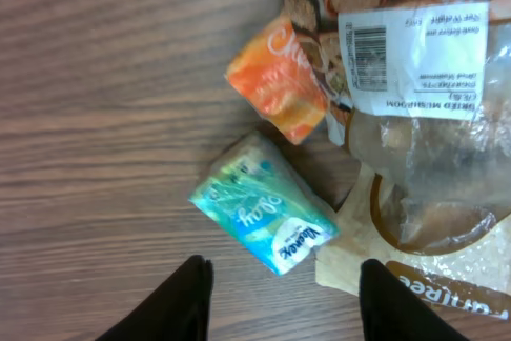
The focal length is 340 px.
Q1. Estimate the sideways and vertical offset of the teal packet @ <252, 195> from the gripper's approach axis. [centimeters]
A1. left: 2.2cm, down: 2.7cm

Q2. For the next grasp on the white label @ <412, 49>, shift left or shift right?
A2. right

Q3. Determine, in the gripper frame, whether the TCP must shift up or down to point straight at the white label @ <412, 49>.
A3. up

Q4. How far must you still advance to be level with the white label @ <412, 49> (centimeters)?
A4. 5.2cm

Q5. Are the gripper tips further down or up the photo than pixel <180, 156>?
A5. down

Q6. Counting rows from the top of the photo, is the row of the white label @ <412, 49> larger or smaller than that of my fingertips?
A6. smaller

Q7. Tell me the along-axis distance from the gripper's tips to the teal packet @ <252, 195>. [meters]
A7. 0.084m

